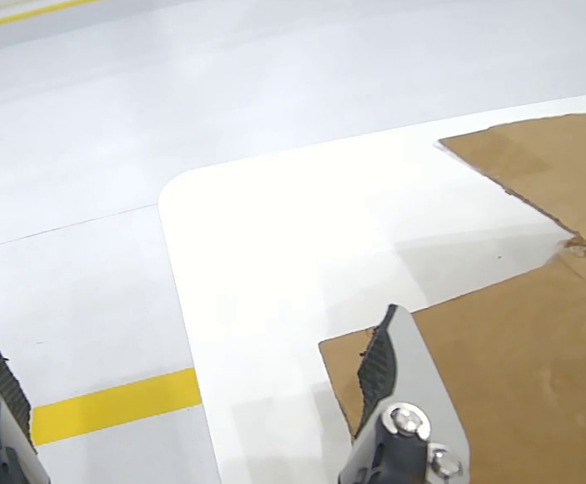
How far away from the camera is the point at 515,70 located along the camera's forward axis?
1.895 m

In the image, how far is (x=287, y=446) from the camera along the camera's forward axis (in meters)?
0.275

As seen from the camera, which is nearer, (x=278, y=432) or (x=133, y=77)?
(x=278, y=432)

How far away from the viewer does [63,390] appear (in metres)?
0.873

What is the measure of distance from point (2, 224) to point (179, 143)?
0.689 m

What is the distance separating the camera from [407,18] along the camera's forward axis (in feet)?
6.894

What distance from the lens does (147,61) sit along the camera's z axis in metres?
1.786

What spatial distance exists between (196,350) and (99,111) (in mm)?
1555

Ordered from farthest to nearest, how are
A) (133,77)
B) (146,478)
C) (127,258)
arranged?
(133,77)
(127,258)
(146,478)

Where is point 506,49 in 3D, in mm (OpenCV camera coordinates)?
(879, -801, 1987)

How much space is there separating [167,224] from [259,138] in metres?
1.182

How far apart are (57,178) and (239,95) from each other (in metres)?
0.791

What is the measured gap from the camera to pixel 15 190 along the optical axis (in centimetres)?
124.9

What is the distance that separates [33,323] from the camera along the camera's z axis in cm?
96.5

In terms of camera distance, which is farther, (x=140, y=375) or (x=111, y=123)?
(x=111, y=123)

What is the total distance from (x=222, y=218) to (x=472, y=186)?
25.6cm

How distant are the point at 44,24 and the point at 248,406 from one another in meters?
2.476

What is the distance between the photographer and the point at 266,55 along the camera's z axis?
184.4 centimetres

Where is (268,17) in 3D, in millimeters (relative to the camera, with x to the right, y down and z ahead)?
(-118, -1075, 2052)

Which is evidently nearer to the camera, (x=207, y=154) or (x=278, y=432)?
(x=278, y=432)

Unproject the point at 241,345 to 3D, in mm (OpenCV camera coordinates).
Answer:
(-39, 83, 318)

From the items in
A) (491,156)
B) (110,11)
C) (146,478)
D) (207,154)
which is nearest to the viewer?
(491,156)

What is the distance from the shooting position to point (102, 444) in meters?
0.818
